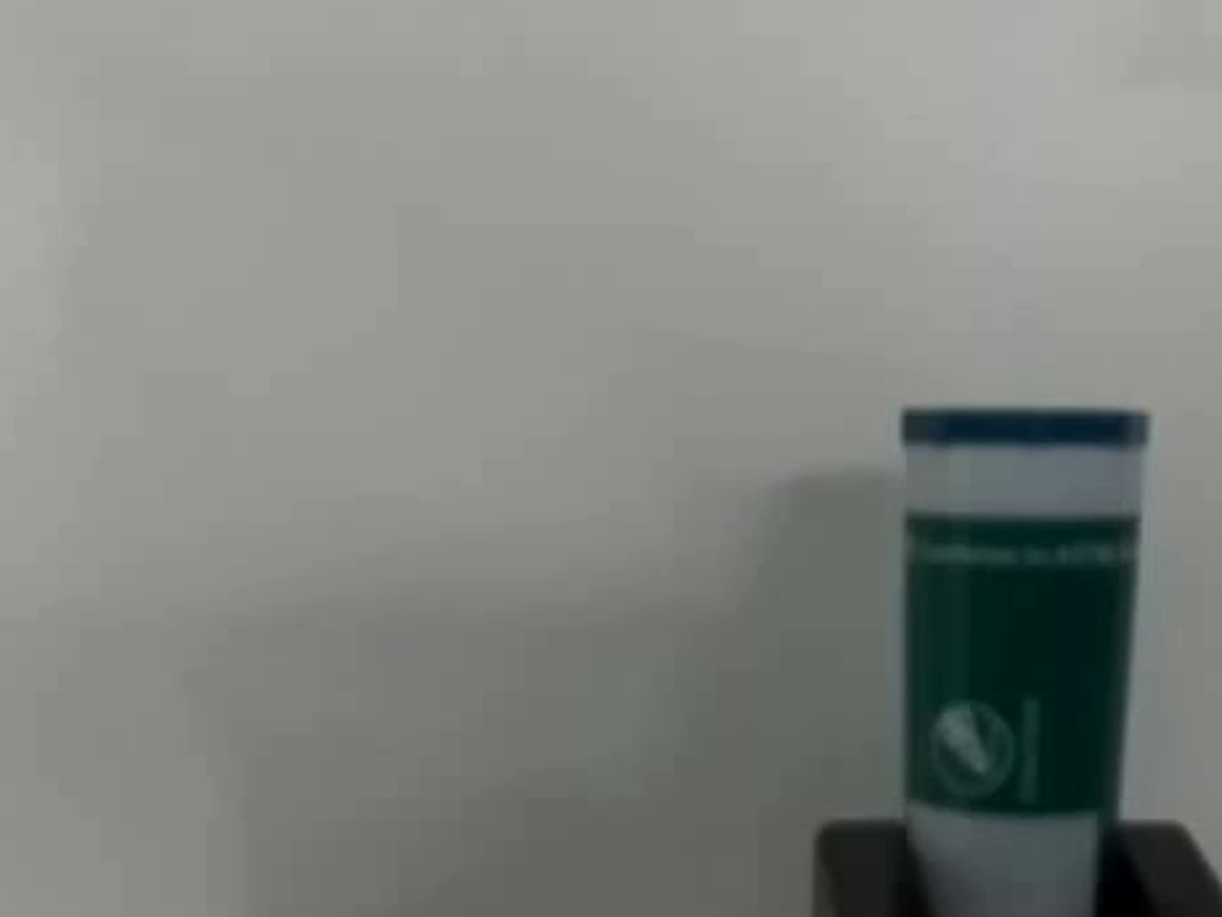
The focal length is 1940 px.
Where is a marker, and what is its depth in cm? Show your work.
Location: (1024, 478)
Endpoints: (907, 809), (1114, 809)
Apparent size = 1114 - 907 = 207 px
Actual size: about 1.7 cm
Depth = focal length * actual size / apparent size = 1940 * 1.7 / 207 = 15.9 cm
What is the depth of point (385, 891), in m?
0.215
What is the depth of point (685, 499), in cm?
20.7
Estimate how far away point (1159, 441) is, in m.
0.204
